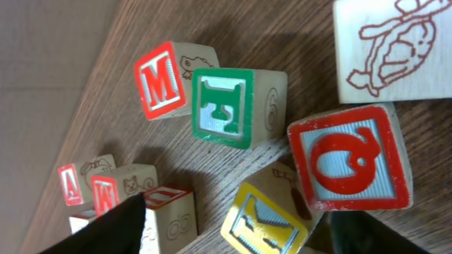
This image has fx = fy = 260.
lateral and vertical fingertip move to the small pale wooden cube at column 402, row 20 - 4.2 centimetres to the right / 6.6 centimetres up.
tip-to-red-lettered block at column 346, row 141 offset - 3.2 centimetres to the right / 3.2 centimetres up / 0.6 centimetres back.
